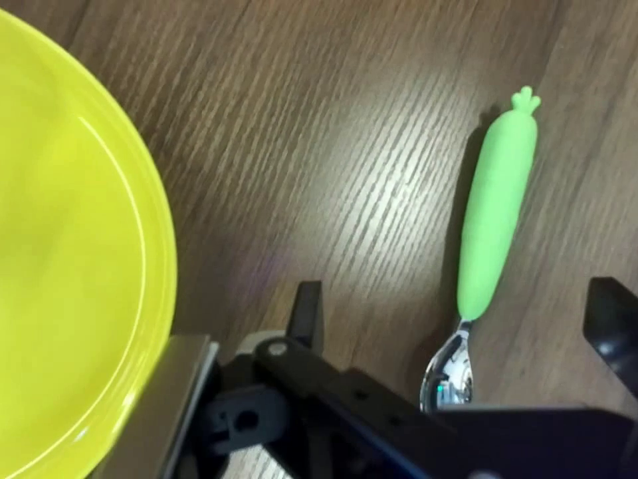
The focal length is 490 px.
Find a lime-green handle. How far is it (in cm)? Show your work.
Location: (497, 191)
Edges: (466, 320), (523, 87)
Apparent span = √((523 - 466)² + (320 - 87)²) = 240 px
Real span ≈ 10.6 cm
Distance = focal length × real span / apparent span = 490 × 10.6 / 240 = 21.6 cm
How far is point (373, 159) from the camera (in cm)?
20.5
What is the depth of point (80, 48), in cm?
17.8
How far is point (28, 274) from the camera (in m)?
0.170
